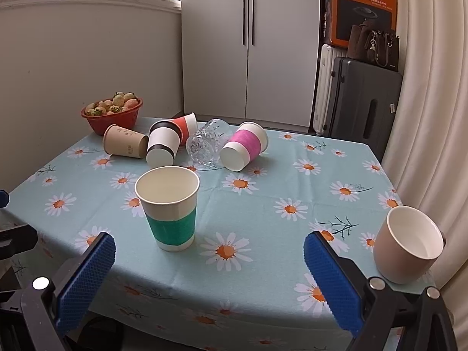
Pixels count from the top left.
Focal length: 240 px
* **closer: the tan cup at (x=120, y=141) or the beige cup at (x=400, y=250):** the beige cup
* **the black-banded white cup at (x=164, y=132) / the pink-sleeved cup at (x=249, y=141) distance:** 17.0 cm
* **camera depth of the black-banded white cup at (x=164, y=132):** 46.6 cm
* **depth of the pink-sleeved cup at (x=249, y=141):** 44.5 cm
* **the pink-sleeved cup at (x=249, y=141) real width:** 6.0 cm
